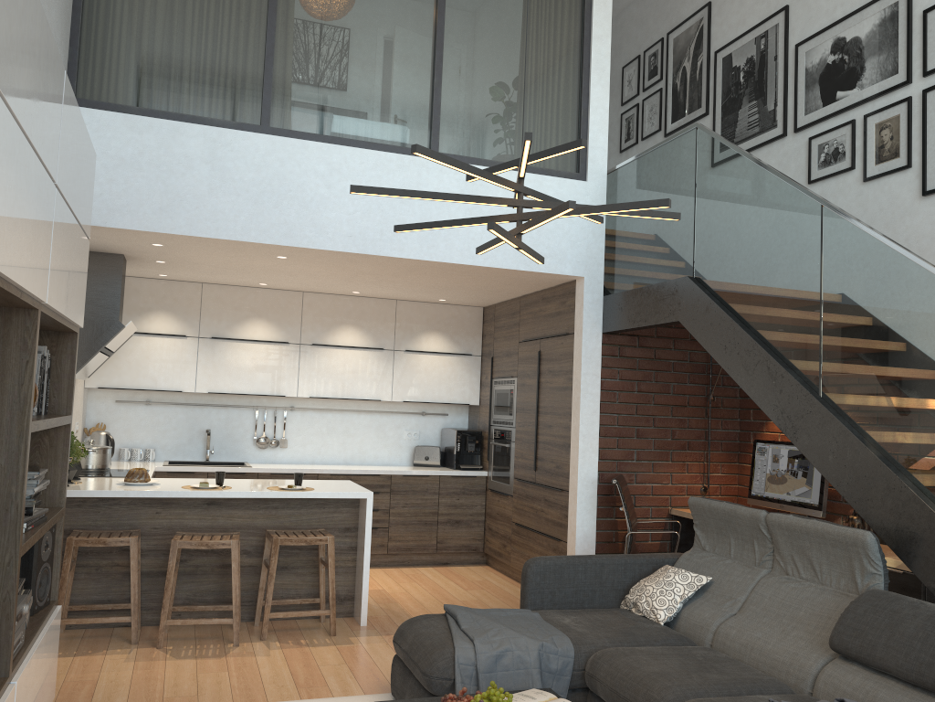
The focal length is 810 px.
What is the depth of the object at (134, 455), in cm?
695.5
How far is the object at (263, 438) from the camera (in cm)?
736.4
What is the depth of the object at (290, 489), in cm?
525.2
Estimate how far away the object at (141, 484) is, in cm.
514.4
